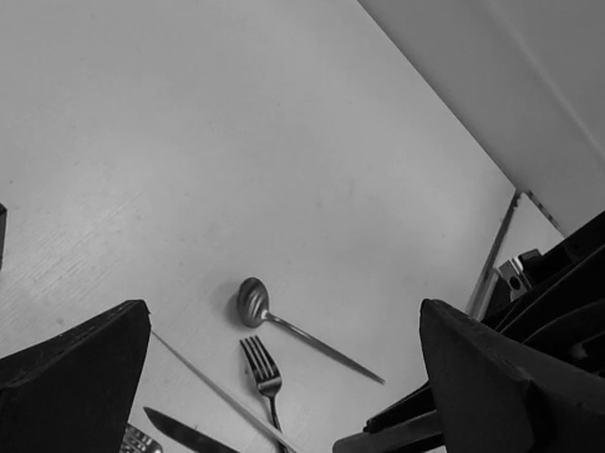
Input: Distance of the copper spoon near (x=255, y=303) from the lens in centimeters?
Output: 47.8
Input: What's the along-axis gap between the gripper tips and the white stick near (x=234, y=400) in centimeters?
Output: 10.1
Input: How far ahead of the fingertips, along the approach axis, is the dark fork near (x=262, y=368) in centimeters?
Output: 13.1
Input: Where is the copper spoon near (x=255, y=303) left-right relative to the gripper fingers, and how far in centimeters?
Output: 3.7 to the left
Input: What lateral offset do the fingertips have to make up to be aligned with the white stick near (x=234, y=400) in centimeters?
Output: 5.5 to the left
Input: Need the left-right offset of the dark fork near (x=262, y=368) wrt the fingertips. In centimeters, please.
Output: 3.0 to the left
